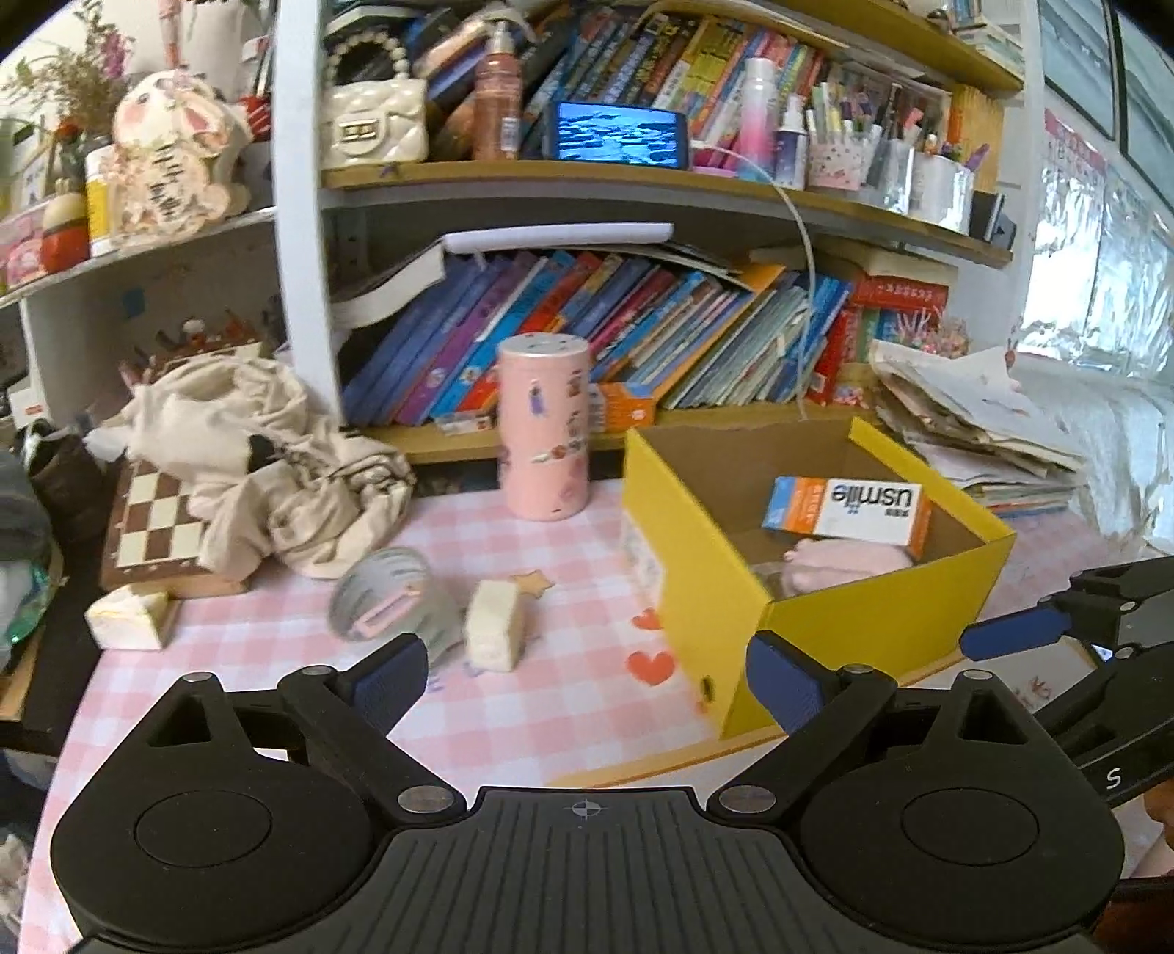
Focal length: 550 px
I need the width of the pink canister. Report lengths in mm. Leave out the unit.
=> 84
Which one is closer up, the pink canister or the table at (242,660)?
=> table
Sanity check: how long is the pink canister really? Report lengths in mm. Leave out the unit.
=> 179
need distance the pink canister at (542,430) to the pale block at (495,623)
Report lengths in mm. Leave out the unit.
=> 194
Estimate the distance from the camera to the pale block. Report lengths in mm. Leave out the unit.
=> 352
